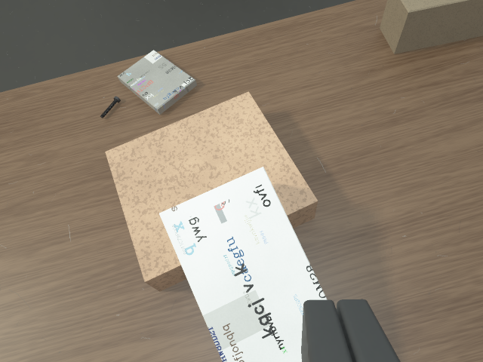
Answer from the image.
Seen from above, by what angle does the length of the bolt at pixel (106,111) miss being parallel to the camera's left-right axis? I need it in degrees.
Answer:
About 61 degrees
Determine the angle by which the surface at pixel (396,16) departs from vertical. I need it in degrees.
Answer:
About 0 degrees
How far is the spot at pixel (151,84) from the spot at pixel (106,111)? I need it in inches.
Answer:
About 1.7 inches
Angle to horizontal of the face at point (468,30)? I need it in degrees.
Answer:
About 90 degrees
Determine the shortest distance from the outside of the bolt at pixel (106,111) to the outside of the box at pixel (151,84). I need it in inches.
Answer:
About 0.5 inches
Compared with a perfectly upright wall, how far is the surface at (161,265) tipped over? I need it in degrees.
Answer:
About 90 degrees
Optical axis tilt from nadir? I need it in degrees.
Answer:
About 29 degrees
